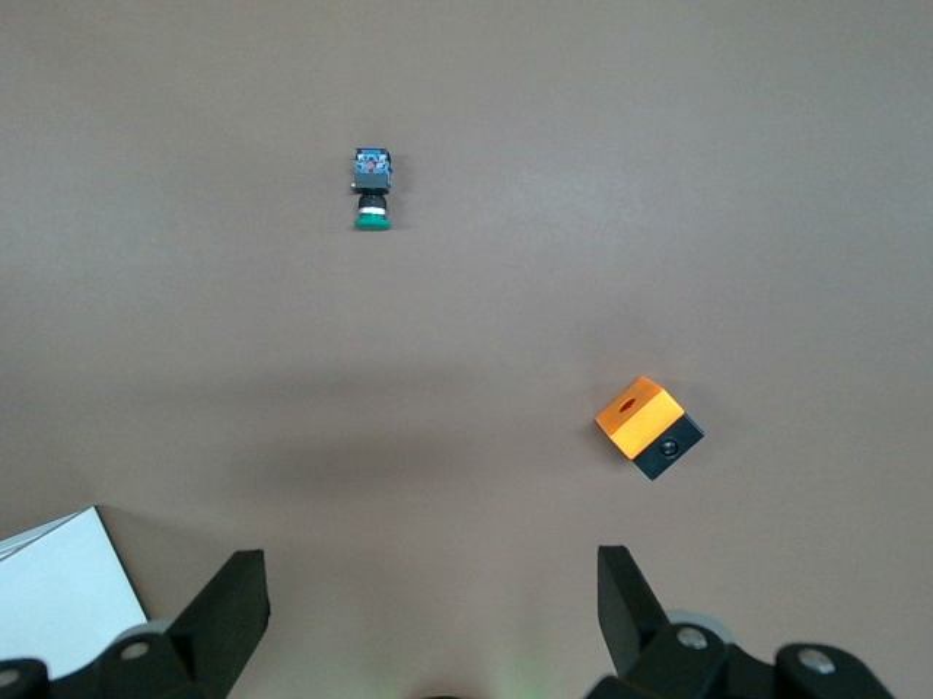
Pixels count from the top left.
the orange block near (x=647, y=428) lateral position vs fingertips - right by 19 centimeters
the orange block near (x=647, y=428) depth along approach from the fingertips - 39 centimeters
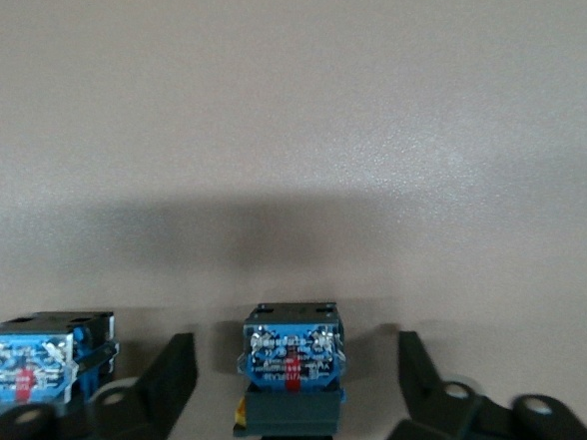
the twin near (x=40, y=364) lateral position vs fingertips - left by 9 centimeters
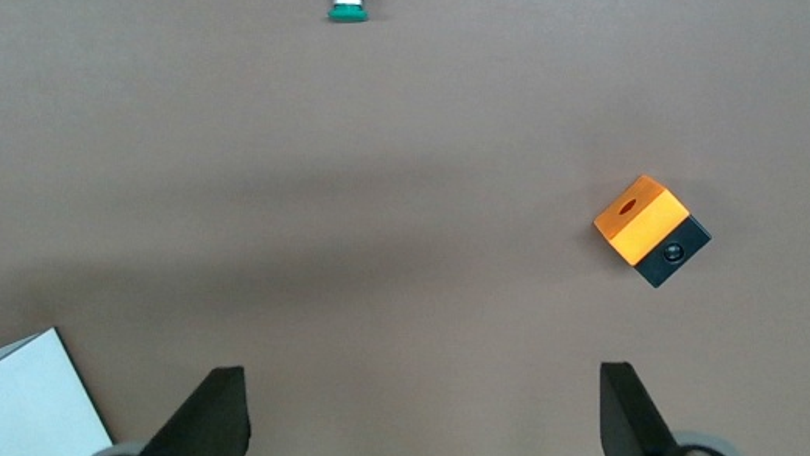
the orange block near (x=652, y=231) lateral position vs fingertips - right by 19 centimeters
